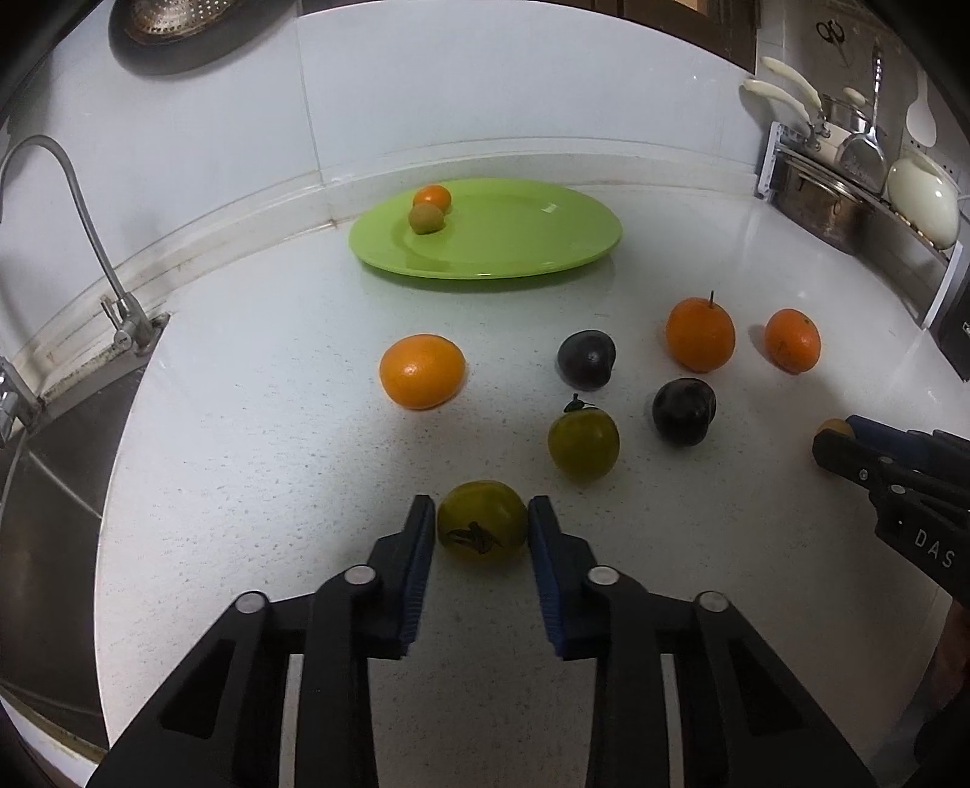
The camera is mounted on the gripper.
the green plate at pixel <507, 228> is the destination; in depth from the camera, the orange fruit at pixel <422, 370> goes farther
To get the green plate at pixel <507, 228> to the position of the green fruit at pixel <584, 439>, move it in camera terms 14 millimetres to the right, 163 millimetres down and 159 millimetres back.
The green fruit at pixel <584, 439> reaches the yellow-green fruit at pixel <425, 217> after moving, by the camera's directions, 80 millimetres to the left, 166 millimetres up and 143 millimetres forward.
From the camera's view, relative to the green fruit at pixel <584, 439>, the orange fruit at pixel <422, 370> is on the left.
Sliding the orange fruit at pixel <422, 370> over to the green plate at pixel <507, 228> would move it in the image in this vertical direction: up.
